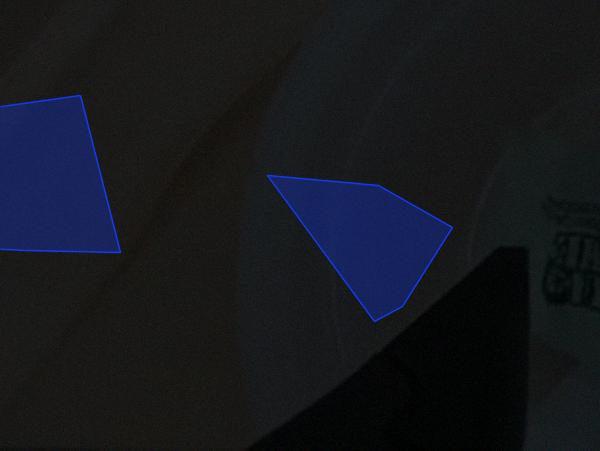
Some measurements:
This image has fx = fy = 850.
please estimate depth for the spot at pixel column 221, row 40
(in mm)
170

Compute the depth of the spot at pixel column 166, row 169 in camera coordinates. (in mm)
172

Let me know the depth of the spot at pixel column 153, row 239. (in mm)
172

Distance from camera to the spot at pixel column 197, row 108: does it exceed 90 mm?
Yes.

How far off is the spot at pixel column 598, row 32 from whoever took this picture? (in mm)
146

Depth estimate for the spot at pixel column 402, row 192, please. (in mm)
152

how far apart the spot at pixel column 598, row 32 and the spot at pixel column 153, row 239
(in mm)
92

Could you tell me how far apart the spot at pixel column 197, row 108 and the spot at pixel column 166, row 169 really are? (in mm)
13

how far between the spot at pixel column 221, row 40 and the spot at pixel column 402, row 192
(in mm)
48

